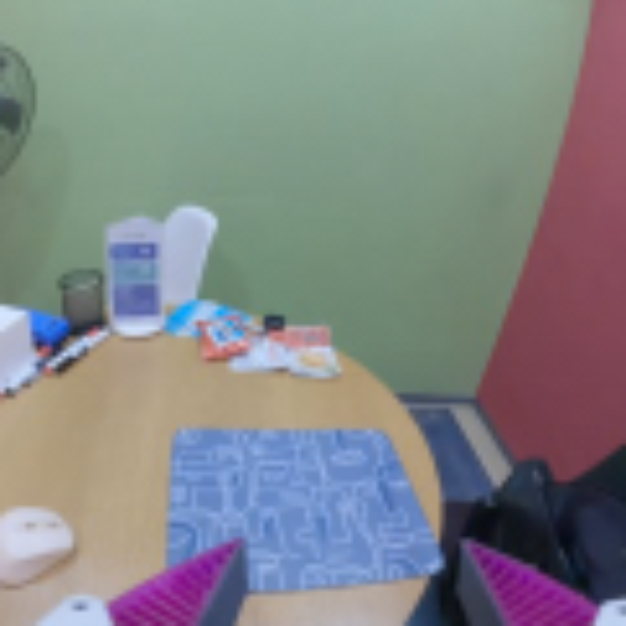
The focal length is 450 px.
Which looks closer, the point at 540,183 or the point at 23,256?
the point at 23,256

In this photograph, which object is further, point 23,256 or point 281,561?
point 23,256

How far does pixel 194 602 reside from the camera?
103 millimetres

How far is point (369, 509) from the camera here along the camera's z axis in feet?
1.629

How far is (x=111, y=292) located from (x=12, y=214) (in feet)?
3.306

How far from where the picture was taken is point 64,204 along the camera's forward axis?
4.533 ft

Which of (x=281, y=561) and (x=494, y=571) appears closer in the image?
(x=494, y=571)

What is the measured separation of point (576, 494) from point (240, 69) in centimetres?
144.9

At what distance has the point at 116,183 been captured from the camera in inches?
54.76

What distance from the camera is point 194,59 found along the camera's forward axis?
1243mm

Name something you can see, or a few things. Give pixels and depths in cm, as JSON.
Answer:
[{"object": "white mouse", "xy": [28, 545], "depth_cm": 33.2}, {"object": "blue patterned mouse mat", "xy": [307, 499], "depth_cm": 50.1}, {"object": "round wooden table", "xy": [137, 468], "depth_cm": 50.4}, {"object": "white jug-like container", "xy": [157, 266], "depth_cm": 75.2}]

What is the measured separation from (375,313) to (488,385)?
665 millimetres

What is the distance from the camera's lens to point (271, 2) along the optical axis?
3.886 ft

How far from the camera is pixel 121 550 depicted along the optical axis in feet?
1.289

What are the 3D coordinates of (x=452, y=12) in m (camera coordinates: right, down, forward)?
(0.440, -1.066, 1.249)

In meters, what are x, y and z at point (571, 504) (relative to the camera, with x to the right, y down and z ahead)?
(0.456, 0.326, 0.652)

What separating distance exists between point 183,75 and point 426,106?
0.809 metres

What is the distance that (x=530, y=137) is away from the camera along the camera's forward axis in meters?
1.492
